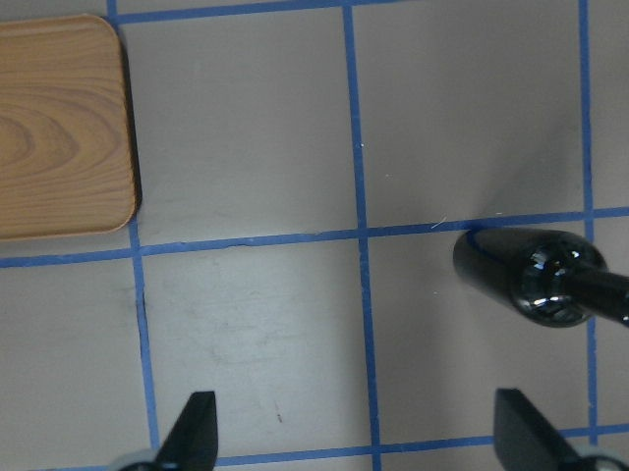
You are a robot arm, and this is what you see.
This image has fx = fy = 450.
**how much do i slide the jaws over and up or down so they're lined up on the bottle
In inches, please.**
5.9 in to the right / 0.6 in up

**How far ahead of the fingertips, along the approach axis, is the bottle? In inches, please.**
6.3 in

